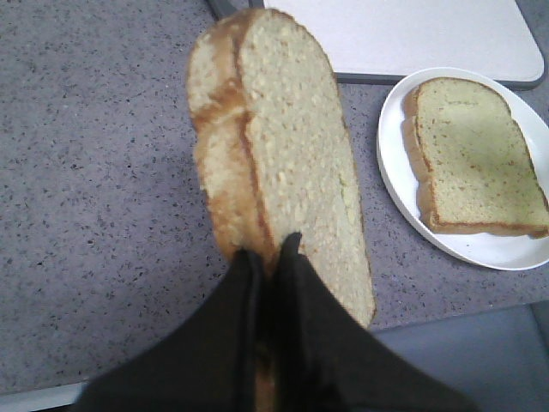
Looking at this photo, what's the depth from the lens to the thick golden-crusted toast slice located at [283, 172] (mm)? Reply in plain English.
The range from the camera to the thick golden-crusted toast slice located at [283, 172] is 129 millimeters.

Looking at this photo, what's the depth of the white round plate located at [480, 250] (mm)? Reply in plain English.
The range from the camera to the white round plate located at [480, 250] is 328 millimeters.

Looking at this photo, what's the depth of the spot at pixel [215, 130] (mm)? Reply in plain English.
The range from the camera to the spot at pixel [215, 130] is 120 millimeters.

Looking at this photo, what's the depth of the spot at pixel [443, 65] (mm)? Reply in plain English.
The range from the camera to the spot at pixel [443, 65] is 403 millimeters.

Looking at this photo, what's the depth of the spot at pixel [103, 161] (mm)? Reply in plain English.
The range from the camera to the spot at pixel [103, 161] is 280 millimeters.

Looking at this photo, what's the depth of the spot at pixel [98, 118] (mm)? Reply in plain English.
The range from the camera to the spot at pixel [98, 118] is 292 millimeters.

